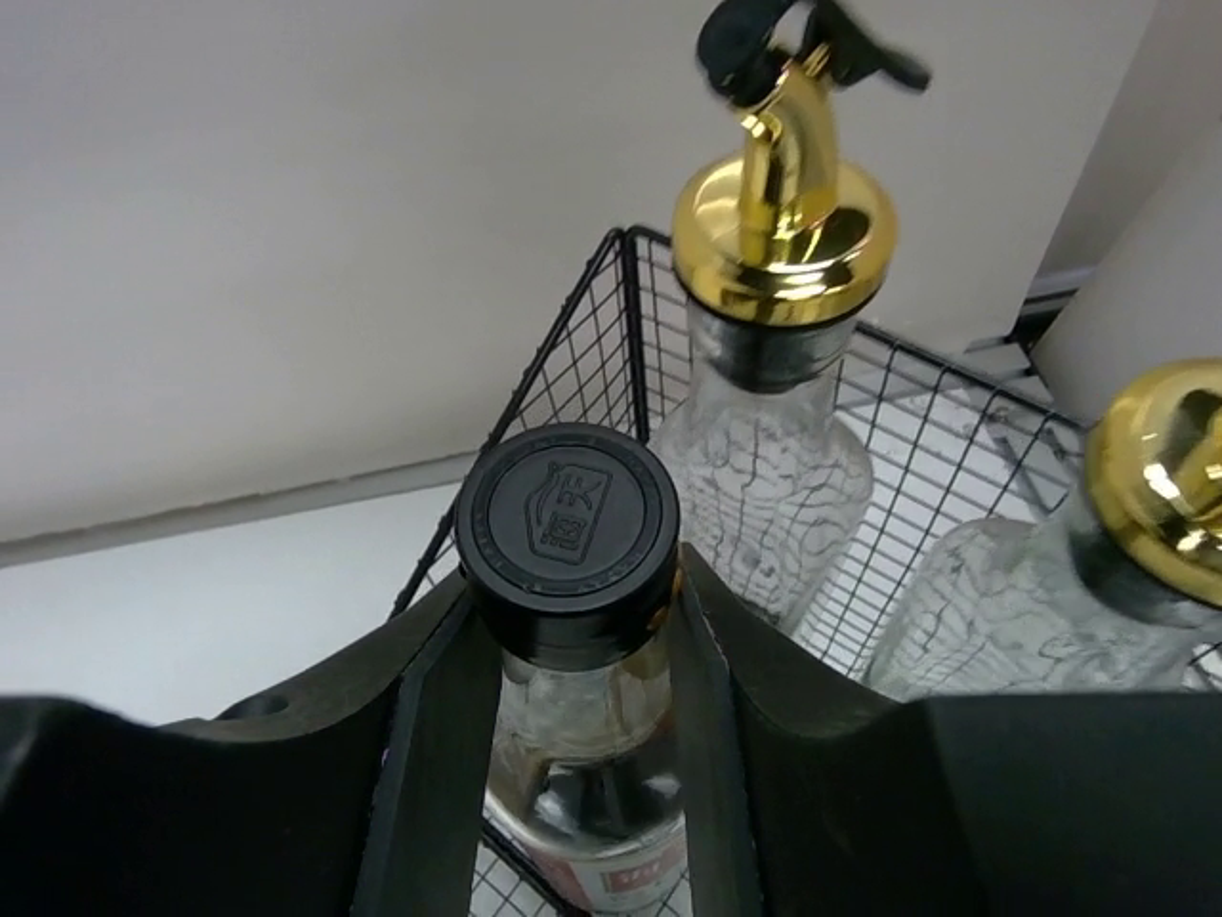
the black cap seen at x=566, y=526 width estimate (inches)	1.2
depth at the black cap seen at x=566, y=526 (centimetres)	10.5
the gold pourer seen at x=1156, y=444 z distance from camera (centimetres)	9.3
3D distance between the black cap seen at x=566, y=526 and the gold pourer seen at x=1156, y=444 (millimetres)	76
